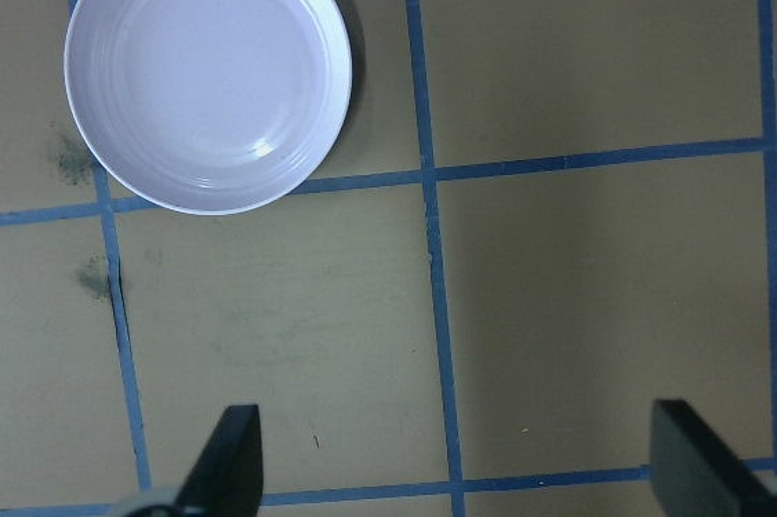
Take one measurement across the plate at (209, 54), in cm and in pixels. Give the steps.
Actual size ≈ 19.9 cm
Opposite edges: (64, 66), (351, 66)
Size in pixels = 351 - 64 = 287 px
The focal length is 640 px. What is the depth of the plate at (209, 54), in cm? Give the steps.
Distance = focal length * actual size / size in pixels = 640 * 19.9 / 287 = 44.4 cm
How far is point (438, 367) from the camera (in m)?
0.477
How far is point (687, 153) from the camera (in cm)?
45.3
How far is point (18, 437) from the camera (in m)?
0.498
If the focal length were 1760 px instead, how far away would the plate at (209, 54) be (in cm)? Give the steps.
Distance = focal length * actual size / size in pixels = 1760 * 19.9 / 287 = 122.0 cm
